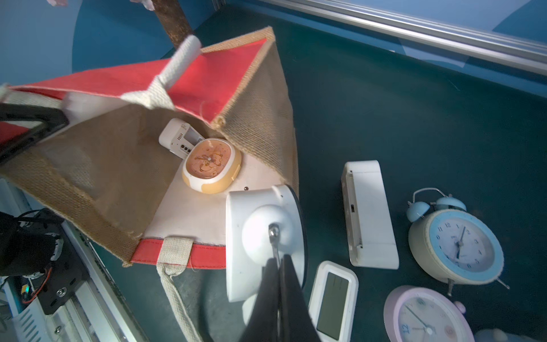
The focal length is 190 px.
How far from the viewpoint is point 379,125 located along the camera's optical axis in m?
0.406

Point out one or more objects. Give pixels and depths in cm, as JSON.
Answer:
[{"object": "small white clock", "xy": [180, 139], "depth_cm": 34.3}, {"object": "white block clock", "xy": [368, 215], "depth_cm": 26.5}, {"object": "white twin-bell alarm clock", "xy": [260, 237], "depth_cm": 9.9}, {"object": "white digital clock", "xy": [332, 298], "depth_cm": 26.4}, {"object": "blue twin-bell clock", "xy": [461, 246], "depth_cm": 25.4}, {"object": "pink clock", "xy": [423, 313], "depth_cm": 24.4}]

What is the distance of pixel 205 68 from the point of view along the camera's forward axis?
6.86 inches

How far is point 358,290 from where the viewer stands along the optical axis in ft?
0.938

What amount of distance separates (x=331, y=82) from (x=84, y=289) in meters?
0.647

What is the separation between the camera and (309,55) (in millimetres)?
541

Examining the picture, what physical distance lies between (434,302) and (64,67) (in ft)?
2.879

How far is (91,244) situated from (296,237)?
0.474m

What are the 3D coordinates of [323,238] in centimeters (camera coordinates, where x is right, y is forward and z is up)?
(8.7, 32.3, -11.2)

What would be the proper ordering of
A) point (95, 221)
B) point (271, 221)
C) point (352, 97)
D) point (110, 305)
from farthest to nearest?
point (352, 97)
point (110, 305)
point (95, 221)
point (271, 221)

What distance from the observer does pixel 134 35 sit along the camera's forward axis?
0.568 metres

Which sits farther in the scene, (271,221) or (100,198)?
(100,198)

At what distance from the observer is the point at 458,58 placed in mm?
425

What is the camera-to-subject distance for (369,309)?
10.79 inches

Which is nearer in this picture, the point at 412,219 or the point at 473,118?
the point at 412,219

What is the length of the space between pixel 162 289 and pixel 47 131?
0.272 metres

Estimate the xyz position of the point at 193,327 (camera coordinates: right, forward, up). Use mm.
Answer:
(-118, 290, -226)

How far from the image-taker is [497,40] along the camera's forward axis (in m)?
0.350
